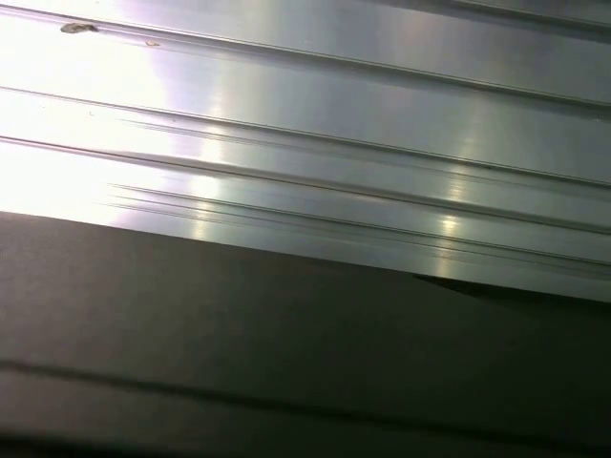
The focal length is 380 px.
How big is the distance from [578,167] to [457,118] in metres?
0.073

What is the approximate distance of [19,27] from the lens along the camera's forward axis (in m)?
0.190

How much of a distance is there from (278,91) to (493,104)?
0.112 meters

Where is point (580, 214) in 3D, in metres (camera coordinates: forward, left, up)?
(0.215, -0.159, 0.011)

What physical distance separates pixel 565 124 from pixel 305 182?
14.2cm

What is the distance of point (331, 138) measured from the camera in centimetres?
20.2

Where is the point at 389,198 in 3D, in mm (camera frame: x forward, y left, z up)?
(216, -48, 20)

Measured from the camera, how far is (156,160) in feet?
0.699

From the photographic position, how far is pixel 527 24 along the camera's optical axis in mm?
182

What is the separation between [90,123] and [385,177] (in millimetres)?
165

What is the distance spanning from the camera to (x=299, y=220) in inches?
8.84

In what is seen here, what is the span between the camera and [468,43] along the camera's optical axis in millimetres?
185

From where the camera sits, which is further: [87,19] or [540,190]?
[540,190]

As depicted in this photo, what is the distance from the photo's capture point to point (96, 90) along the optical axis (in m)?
0.199

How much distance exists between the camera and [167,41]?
190 mm

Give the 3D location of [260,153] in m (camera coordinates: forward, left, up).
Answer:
(0.207, 0.025, 0.044)

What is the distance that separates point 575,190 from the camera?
0.209 metres

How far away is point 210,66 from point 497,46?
145 mm

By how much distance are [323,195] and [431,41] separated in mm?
95
